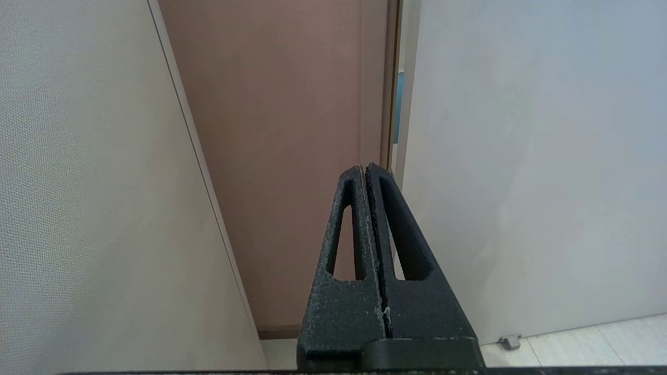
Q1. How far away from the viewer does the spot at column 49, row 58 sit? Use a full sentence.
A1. The camera is separated from the spot at column 49, row 58 by 22.0 centimeters.

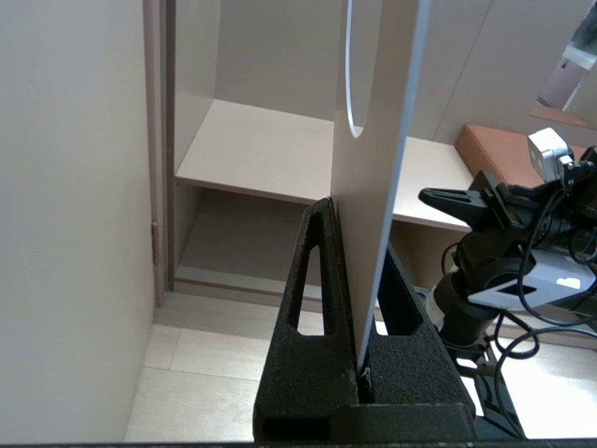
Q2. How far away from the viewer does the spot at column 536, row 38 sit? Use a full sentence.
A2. The camera is separated from the spot at column 536, row 38 by 112.3 centimeters.

